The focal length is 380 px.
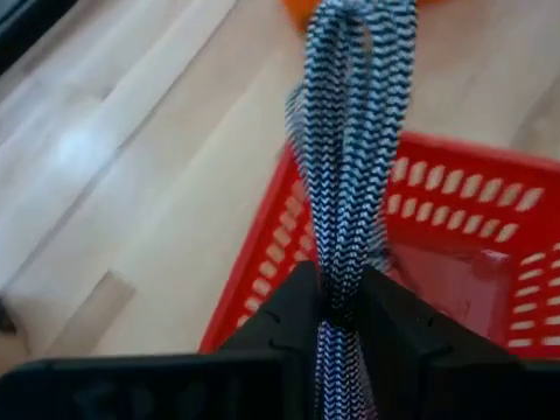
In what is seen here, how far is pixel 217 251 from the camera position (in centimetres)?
20.7

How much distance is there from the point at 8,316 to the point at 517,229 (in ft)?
0.82

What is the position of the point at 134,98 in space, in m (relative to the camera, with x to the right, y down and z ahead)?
(-0.099, -0.076, 0.267)

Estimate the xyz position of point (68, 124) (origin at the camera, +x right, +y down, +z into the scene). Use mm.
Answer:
(-144, -58, 267)

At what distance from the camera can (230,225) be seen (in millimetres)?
212

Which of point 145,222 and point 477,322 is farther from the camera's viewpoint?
point 145,222

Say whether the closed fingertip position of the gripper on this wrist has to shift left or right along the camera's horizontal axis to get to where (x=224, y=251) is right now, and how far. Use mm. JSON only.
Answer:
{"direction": "left", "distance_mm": 48}

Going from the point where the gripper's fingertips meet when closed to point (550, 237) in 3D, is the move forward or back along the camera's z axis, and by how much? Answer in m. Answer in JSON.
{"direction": "forward", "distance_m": 0.025}

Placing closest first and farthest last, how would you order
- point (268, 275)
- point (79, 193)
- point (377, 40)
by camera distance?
1. point (377, 40)
2. point (268, 275)
3. point (79, 193)

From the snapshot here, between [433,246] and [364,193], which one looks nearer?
[364,193]

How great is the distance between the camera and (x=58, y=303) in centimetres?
21.1

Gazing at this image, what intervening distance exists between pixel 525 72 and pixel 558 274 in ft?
0.50

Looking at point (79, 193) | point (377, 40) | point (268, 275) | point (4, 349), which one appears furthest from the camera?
point (79, 193)

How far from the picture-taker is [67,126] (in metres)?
0.27

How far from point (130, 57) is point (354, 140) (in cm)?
25.8

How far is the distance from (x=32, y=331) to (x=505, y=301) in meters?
0.23

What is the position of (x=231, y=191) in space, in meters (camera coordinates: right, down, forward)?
(-0.028, -0.010, 0.222)

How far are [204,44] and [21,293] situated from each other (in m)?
0.20

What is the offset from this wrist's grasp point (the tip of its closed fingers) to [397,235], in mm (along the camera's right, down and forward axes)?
(39, -8, 71)

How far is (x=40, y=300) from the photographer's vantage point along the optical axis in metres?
0.21

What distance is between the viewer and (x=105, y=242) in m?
0.22

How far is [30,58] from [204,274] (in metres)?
0.24

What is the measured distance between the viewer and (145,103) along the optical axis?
0.26 meters

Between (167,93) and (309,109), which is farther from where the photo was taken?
(167,93)

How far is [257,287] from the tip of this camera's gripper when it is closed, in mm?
48

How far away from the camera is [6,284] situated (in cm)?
22.2

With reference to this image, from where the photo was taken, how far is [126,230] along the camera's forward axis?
0.22m
